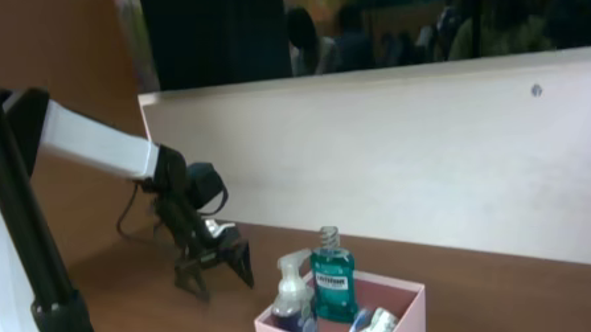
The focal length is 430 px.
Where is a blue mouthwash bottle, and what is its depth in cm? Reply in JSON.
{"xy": [331, 258], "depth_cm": 70.6}
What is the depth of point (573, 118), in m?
0.746
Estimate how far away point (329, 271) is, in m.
0.716
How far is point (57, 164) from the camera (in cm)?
111.5
